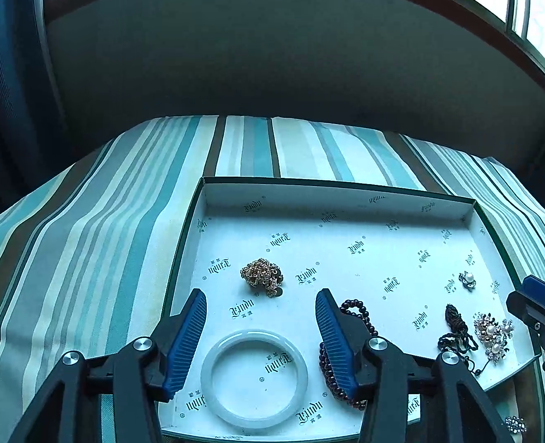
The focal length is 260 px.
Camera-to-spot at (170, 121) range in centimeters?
42.9
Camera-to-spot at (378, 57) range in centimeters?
53.2
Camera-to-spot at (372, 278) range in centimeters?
20.5
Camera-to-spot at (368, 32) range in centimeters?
48.2
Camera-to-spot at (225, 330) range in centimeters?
16.7
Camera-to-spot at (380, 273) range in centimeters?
21.0
